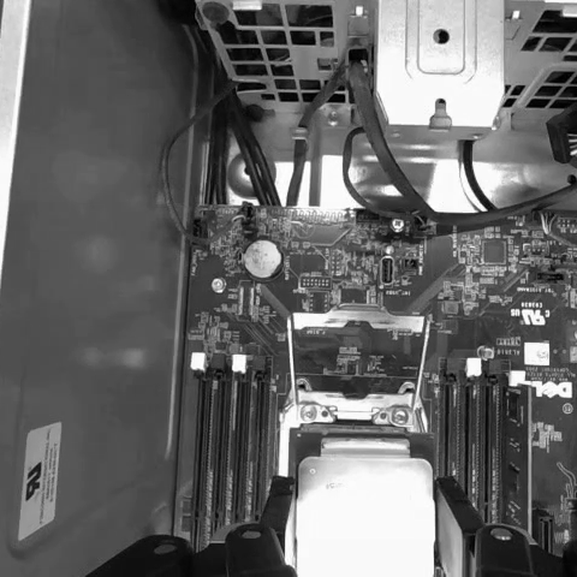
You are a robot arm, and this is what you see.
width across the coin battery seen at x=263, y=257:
2.2 cm
